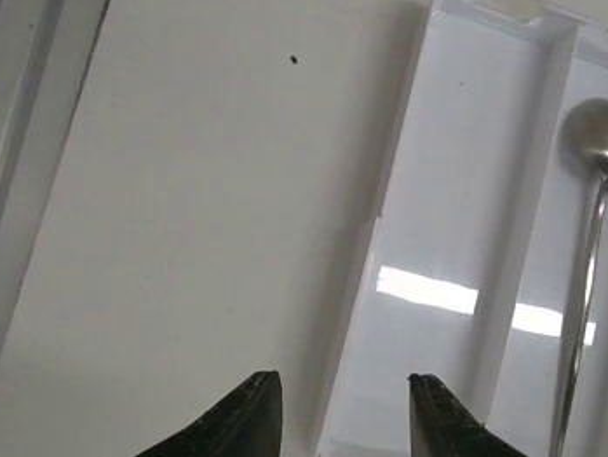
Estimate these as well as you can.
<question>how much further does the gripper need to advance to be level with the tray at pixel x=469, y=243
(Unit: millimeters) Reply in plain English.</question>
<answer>The approach depth from the fingertips to the tray at pixel x=469, y=243 is about 184 millimeters.</answer>
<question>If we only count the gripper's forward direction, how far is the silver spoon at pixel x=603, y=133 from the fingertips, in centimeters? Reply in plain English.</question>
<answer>The forward offset of the silver spoon at pixel x=603, y=133 from the gripper's fingertips along the gripper's axis is 23.5 centimeters.</answer>
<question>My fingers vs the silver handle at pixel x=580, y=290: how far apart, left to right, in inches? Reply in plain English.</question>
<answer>The horizontal offset in the image from the tool tip to the silver handle at pixel x=580, y=290 is 5.0 inches to the right.</answer>
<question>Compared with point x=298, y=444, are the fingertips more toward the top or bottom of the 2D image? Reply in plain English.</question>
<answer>The fingertips are nearer the top of the 2D image than point x=298, y=444.</answer>
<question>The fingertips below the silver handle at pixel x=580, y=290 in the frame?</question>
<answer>Yes.</answer>
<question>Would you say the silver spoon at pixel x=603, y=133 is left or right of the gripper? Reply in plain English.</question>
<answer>Compared with the jaws, the silver spoon at pixel x=603, y=133 is off to the right.</answer>
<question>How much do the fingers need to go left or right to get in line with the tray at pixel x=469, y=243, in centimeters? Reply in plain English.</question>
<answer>To line the gripper up with the tray at pixel x=469, y=243, it needs to move 6.3 centimeters to the right.</answer>
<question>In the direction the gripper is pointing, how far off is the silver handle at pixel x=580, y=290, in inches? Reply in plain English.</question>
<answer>Depth-wise, along the approach, the silver handle at pixel x=580, y=290 lies in front of the fingers by 6.8 inches.</answer>
